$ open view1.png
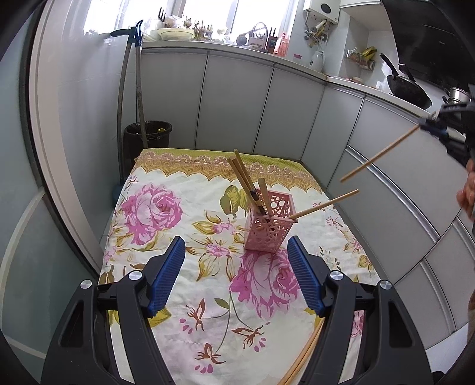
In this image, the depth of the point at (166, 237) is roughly 330 millimeters.
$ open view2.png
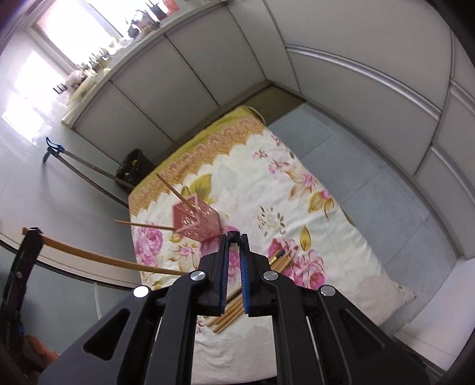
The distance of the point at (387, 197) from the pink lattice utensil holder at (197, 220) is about 706 millimeters.
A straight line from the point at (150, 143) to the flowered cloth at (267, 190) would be 1020 millimeters long.
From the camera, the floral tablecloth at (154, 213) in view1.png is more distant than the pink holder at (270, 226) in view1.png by 64 millimeters.
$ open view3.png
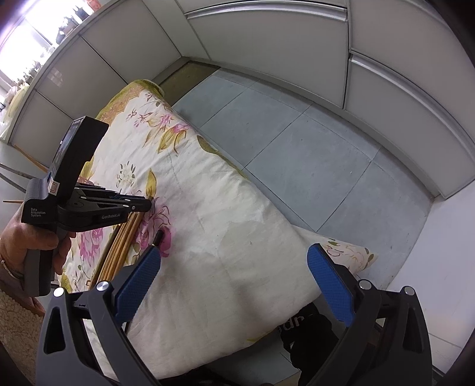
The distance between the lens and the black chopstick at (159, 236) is 224 millimeters.
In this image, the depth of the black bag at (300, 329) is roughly 313 millimeters.
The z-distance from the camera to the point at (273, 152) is 573 millimeters.
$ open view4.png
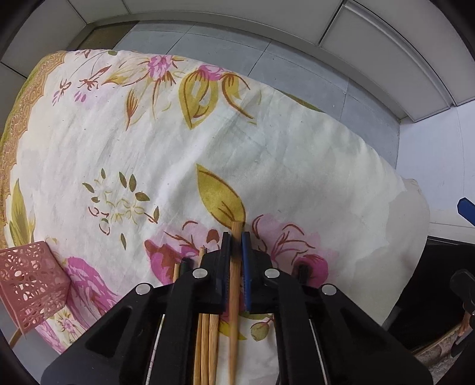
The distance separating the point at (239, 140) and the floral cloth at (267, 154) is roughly 22 millimeters.
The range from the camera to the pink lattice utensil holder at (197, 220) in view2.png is 372 millimeters.
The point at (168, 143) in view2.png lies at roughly 1205 millimeters from the camera.
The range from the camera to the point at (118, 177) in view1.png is 771 millimeters.
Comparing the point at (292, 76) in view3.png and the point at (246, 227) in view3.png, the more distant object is the point at (292, 76) in view3.png.
